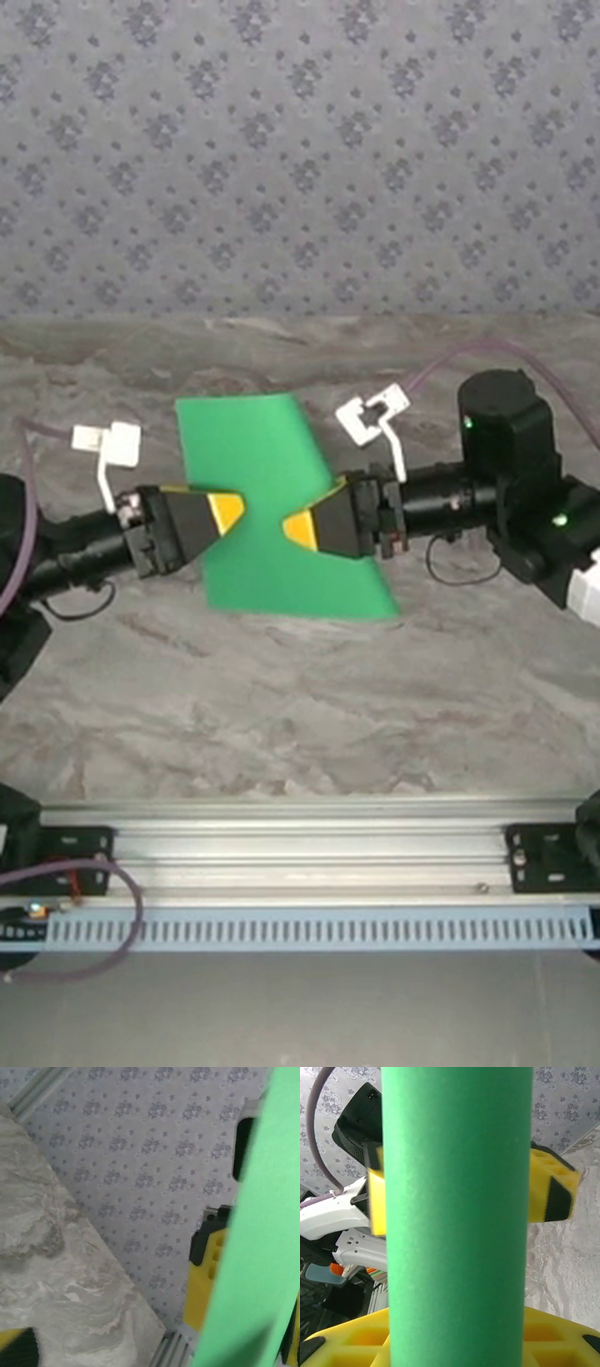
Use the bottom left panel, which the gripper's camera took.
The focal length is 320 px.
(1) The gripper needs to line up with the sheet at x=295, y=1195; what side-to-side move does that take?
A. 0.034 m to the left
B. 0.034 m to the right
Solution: B.
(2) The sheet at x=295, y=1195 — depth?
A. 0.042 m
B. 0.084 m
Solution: B.
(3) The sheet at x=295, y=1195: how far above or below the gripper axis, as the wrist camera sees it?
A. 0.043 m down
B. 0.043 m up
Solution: B.
